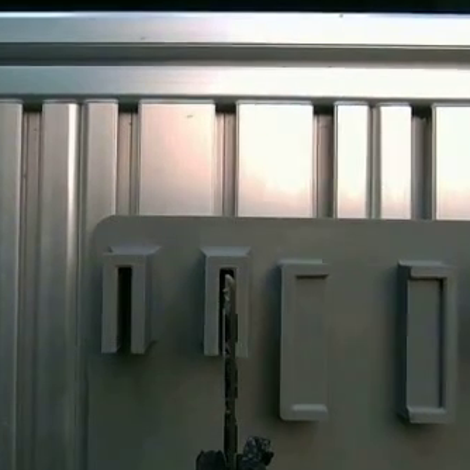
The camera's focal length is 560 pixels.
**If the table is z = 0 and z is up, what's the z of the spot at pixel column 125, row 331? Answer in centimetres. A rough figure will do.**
Its height is 2 cm.

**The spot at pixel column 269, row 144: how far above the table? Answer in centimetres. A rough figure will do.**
Its height is 0 cm.

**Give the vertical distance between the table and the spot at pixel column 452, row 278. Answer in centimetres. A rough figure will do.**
It's 2 cm up.

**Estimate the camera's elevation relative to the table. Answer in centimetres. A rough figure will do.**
It's 22 cm up.

